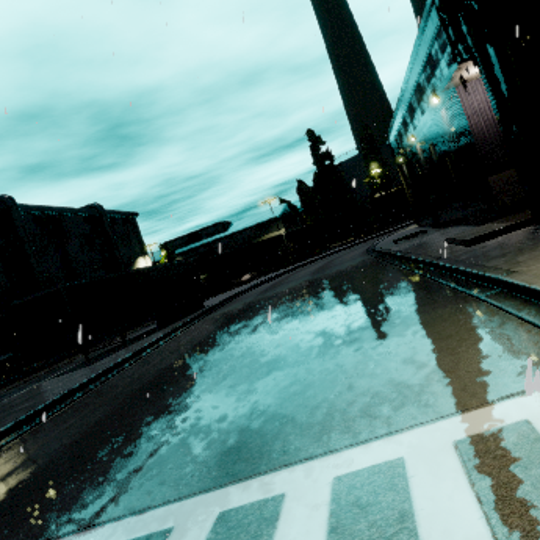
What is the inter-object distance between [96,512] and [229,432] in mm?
1720

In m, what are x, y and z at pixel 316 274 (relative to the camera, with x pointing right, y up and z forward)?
(3.09, -0.25, 31.56)

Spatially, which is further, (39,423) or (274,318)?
(274,318)

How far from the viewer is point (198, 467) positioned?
5.83m

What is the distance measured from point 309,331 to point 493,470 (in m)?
8.50

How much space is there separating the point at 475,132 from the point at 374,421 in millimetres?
14696

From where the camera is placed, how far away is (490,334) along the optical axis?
255 inches

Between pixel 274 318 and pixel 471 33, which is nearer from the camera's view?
pixel 471 33

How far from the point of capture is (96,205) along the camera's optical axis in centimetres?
6705

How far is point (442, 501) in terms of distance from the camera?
3.39 meters

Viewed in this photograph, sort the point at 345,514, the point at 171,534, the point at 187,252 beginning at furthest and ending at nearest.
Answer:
1. the point at 187,252
2. the point at 171,534
3. the point at 345,514

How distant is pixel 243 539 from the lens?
13.0 feet

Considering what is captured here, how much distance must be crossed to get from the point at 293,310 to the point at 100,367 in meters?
7.94

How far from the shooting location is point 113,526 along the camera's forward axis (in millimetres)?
5151

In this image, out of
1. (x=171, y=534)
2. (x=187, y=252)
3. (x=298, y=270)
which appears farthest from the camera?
(x=187, y=252)

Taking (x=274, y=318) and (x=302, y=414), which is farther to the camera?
(x=274, y=318)

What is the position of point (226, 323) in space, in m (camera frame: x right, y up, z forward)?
(-1.77, -2.22, 21.67)

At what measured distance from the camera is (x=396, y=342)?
25.9 feet

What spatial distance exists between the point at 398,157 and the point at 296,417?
119 ft

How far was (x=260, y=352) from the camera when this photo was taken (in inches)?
453

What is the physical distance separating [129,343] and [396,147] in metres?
24.4

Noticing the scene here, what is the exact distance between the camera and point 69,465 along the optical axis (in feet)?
26.5

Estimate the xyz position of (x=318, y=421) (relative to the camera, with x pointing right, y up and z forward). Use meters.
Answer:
(0.58, -1.71, 5.76)
